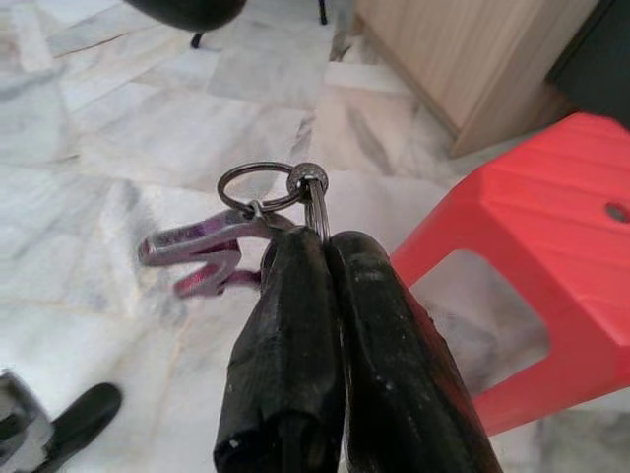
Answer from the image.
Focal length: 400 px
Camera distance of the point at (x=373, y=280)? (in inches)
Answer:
Roughly 2.7 inches.
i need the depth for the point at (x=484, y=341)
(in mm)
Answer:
Roughly 823 millimetres.
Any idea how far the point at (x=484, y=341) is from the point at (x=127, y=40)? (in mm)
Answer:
Roughly 1297 millimetres.
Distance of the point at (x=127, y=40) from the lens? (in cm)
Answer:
Roughly 121.4 centimetres.
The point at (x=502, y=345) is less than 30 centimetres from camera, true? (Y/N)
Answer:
N.
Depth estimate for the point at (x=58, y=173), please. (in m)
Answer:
Roughly 0.948 metres.
